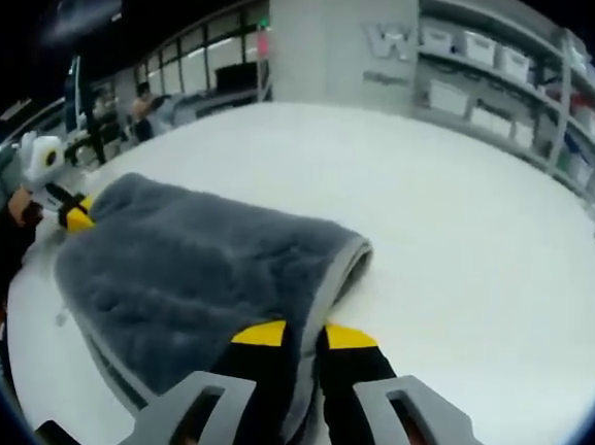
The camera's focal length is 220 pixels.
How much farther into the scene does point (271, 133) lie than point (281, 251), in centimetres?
34

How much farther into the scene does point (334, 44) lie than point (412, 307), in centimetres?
173

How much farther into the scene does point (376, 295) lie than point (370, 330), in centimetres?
2

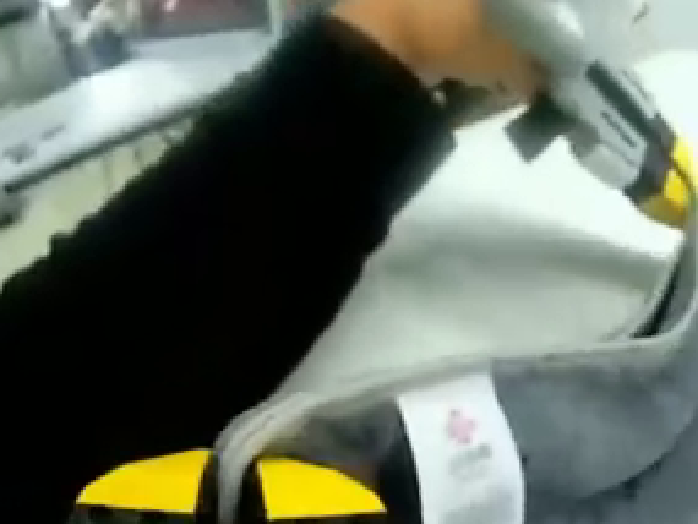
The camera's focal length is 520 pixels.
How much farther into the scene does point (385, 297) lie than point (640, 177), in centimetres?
8

